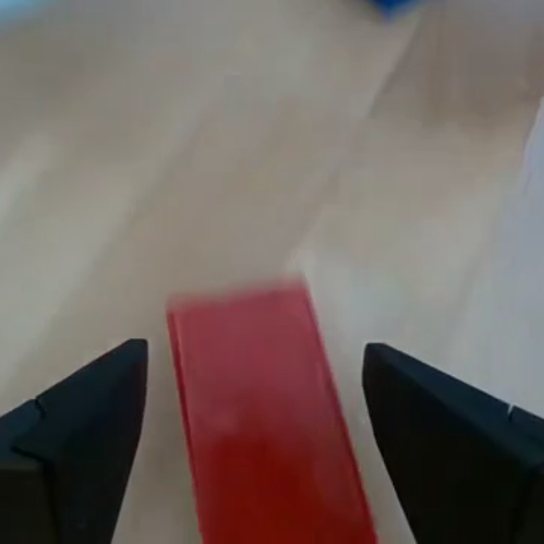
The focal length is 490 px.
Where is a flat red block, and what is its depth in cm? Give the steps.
Location: (262, 416)
Edges: (186, 435), (341, 411)
Span in pixels = sqrt((341 - 186)**2 + (435 - 411)**2) = 157 px
Real span ~ 3.5 cm
Distance from the camera = focal length * real span / span in pixels = 490 * 3.5 / 157 = 10.9 cm
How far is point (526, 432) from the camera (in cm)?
6.5
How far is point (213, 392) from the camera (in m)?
0.112
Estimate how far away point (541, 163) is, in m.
0.149
